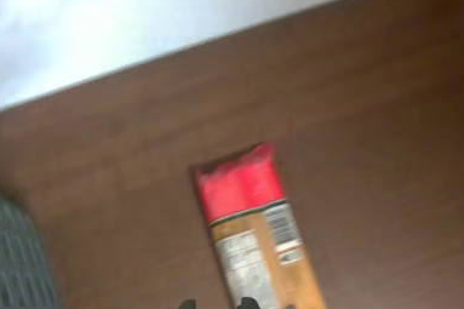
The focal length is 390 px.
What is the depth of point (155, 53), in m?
0.48
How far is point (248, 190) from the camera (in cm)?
41.1
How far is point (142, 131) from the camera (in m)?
0.46
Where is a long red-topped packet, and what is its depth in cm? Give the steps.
Pixel: (256, 235)
Opposite edges: (231, 296), (311, 268)
Size in pixels = sqrt((311 - 231)^2 + (296 - 268)^2) = 85 px
True size ≈ 8.5 cm
Depth = focal length * true size / size in pixels = 390 * 8.5 / 85 = 39.0 cm
